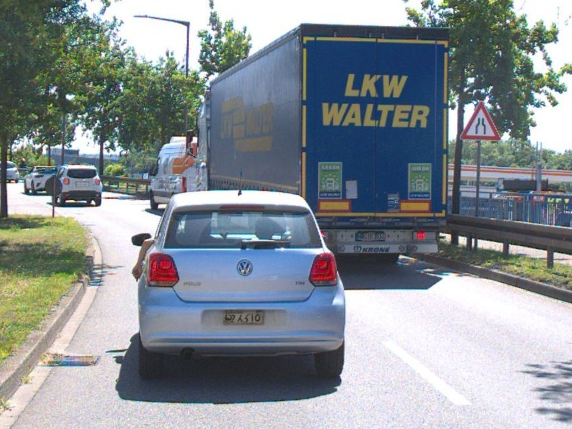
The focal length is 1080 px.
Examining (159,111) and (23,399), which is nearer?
(23,399)

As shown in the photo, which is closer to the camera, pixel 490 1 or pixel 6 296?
pixel 6 296

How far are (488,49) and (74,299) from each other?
1186cm

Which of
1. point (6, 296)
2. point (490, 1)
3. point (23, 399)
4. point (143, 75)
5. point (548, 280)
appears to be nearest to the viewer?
point (23, 399)

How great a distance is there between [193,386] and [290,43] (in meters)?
11.3

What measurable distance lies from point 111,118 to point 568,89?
154 ft

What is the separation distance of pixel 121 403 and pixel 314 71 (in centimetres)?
1086

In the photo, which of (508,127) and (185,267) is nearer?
(185,267)

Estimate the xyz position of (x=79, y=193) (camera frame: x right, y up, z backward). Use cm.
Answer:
(-880, 83, -4549)

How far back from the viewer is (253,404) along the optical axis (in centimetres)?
764

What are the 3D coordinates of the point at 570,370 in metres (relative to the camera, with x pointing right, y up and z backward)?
(2.38, -1.24, -9.10)

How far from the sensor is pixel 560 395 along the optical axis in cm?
805

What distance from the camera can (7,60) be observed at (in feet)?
67.4

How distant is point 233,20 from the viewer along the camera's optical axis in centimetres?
4818

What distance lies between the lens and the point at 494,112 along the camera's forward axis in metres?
23.9

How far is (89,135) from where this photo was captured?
72291 mm

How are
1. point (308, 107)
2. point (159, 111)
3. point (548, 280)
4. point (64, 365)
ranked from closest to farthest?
1. point (64, 365)
2. point (548, 280)
3. point (308, 107)
4. point (159, 111)

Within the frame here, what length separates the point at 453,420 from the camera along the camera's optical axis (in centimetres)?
723

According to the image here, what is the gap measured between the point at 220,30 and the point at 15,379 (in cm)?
3977

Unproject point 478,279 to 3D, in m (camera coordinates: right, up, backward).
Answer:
(3.11, -0.99, -17.57)

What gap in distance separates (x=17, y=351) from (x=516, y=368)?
4186 millimetres

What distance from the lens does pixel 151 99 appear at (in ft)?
192

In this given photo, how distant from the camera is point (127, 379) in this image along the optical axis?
8.46 meters
